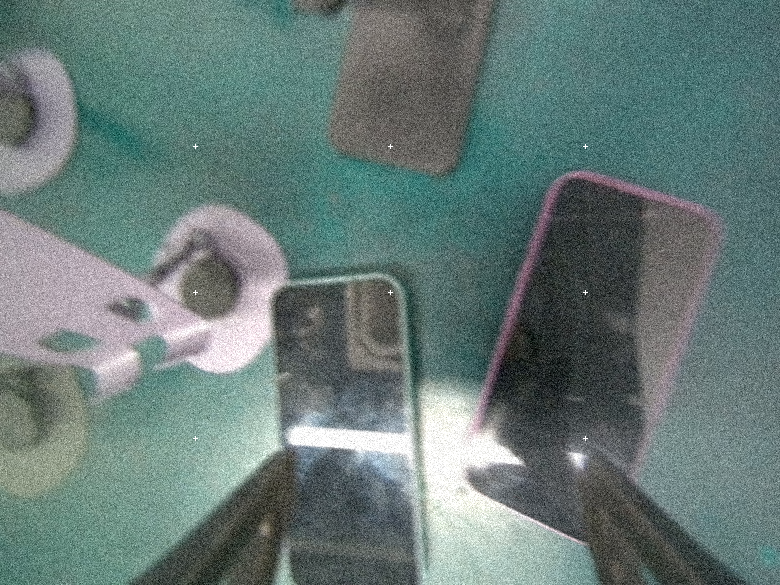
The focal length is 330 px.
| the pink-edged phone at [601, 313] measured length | 5.9 inches |
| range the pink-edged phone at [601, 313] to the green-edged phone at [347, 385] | 5.0 inches |
